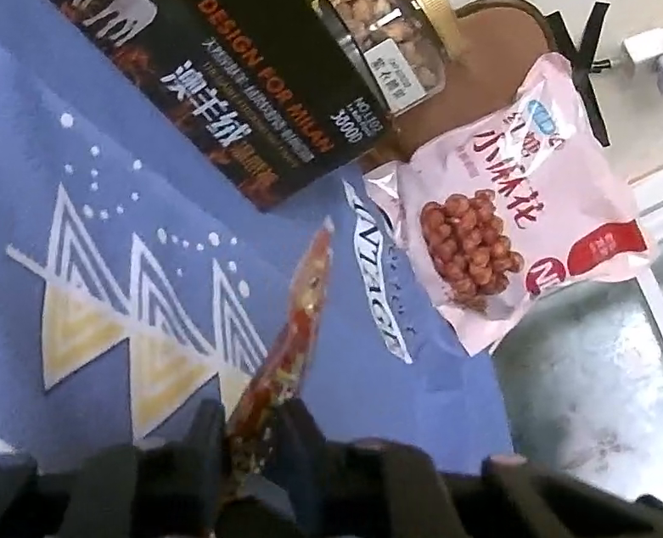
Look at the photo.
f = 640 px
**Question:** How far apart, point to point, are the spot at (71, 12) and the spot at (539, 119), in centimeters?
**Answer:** approx. 43.9 cm

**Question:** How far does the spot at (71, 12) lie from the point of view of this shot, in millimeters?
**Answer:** approx. 235 mm

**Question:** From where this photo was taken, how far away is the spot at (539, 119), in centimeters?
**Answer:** approx. 55.3 cm

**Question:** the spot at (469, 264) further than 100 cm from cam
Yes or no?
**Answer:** no

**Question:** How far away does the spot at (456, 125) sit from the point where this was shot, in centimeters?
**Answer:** approx. 59.2 cm

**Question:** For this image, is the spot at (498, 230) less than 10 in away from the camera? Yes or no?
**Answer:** no

